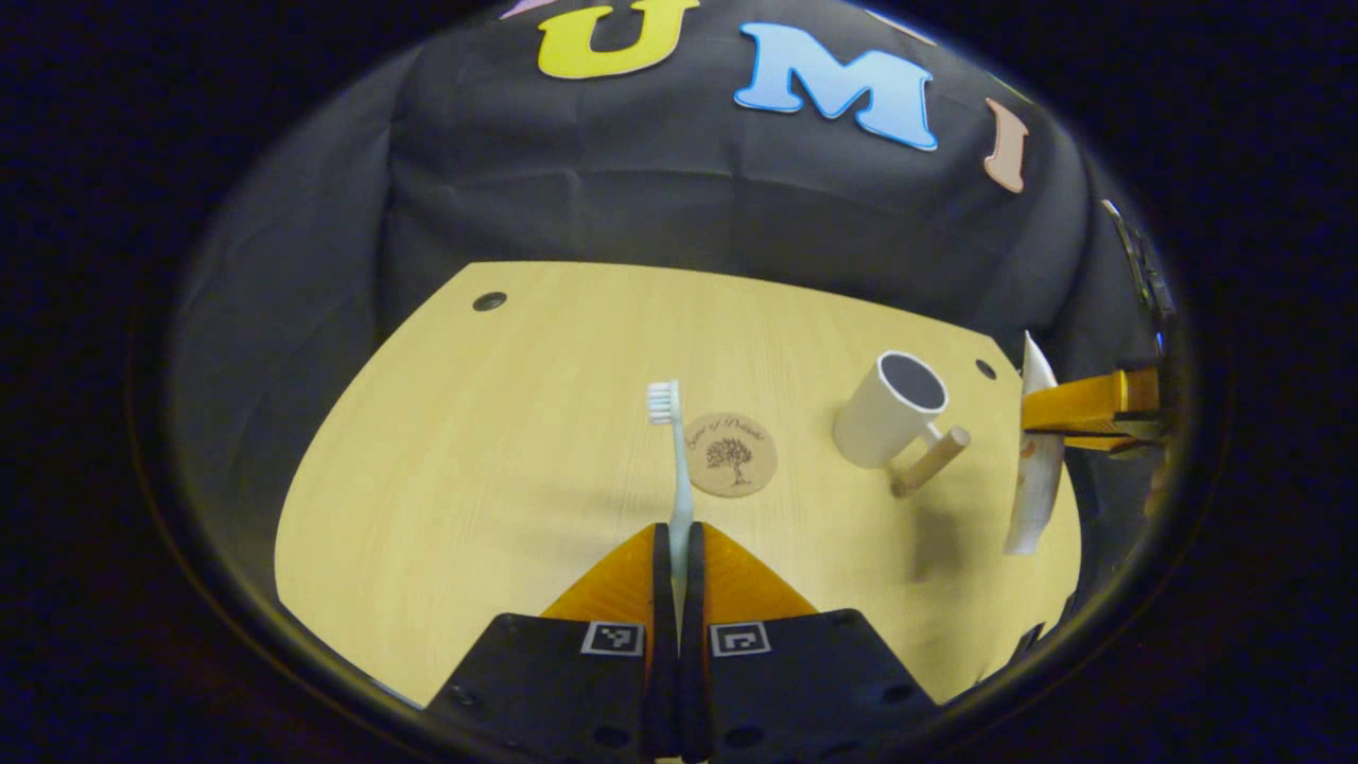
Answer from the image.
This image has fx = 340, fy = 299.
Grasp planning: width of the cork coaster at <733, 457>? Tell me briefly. Probably around 9.1 cm.
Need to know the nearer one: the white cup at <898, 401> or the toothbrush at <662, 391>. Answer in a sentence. The nearer one is the toothbrush.
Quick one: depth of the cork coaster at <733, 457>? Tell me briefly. Depth: 33.0 cm.
